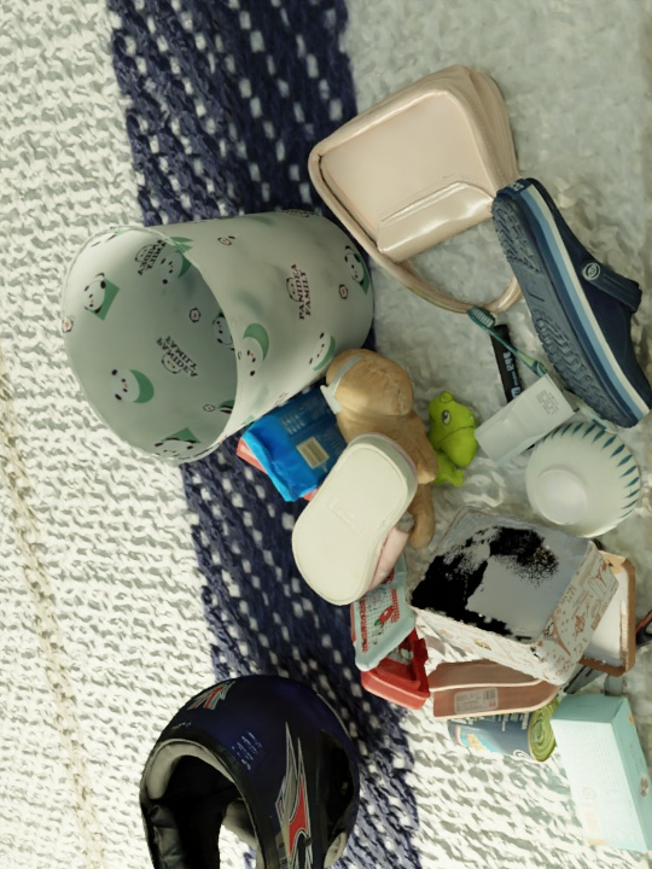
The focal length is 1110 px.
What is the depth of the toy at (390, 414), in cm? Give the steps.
Edges: (343, 351), (430, 541)
Real size across the view ≈ 22.0 cm
Apparent size = sqrt((430 - 343)^2 + (541 - 351)^2) = 209 px
Depth = focal length * real size / apparent size = 1110 * 22.0 / 209 = 116.8 cm
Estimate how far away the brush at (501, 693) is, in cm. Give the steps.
Edges: (431, 698), (560, 686)
Real size across the view ≈ 13.9 cm
Apparent size = sqrt((560 - 431)^2 + (698 - 686)^2) = 130 px
Depth = focal length * real size / apparent size = 1110 * 13.9 / 130 = 118.7 cm
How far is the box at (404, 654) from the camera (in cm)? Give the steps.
Edges: (393, 567), (421, 707)
Real size across the view ≈ 15.6 cm
Apparent size = sqrt((421 - 393)^2 + (707 - 567)^2) = 143 px
Depth = focal length * real size / apparent size = 1110 * 15.6 / 143 = 121.1 cm
